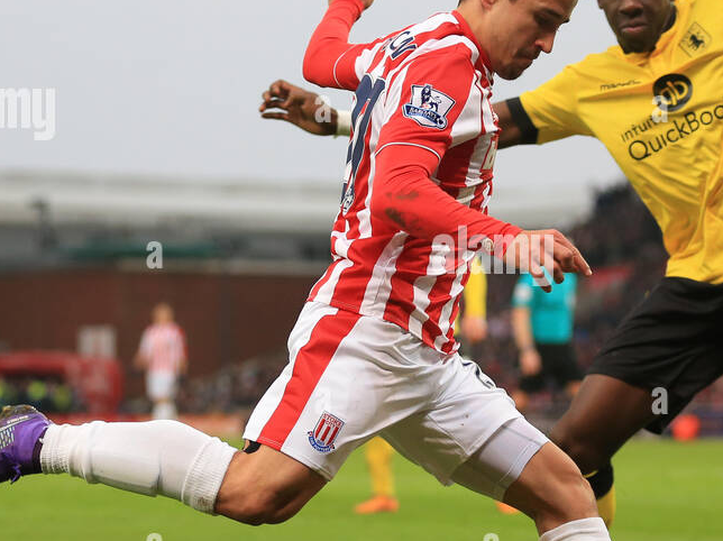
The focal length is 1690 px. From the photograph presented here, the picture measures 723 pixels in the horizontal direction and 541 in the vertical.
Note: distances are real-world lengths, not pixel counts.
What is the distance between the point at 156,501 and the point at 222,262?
1426 inches

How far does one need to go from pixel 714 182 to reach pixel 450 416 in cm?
174

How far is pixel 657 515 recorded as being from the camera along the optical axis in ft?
39.9

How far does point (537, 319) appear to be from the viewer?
575 inches

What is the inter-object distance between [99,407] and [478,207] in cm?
3688

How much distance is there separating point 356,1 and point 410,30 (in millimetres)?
928

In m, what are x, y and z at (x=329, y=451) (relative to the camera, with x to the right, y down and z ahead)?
(-0.08, 0.47, 4.39)

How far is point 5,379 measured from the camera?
41.8 m

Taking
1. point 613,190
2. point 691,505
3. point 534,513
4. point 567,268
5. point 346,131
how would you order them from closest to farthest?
1. point 567,268
2. point 534,513
3. point 346,131
4. point 691,505
5. point 613,190

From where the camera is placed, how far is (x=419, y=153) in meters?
4.24

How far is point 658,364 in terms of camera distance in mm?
5783

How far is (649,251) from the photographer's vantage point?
1603 inches

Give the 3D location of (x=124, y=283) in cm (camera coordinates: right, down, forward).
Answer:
(-657, 37, 4750)

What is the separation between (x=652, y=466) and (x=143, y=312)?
99.1ft

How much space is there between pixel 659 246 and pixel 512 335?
444 centimetres

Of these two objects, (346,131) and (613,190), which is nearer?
(346,131)

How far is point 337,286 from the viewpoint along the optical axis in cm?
452

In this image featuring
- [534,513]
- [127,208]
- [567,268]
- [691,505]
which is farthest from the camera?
[127,208]

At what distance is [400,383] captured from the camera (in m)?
4.46

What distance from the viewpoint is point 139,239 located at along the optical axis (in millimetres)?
59378

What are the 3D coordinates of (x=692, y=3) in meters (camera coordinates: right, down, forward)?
(1.18, -0.96, 6.00)

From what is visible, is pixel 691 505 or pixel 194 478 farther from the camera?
pixel 691 505

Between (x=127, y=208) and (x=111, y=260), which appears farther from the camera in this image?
(x=127, y=208)
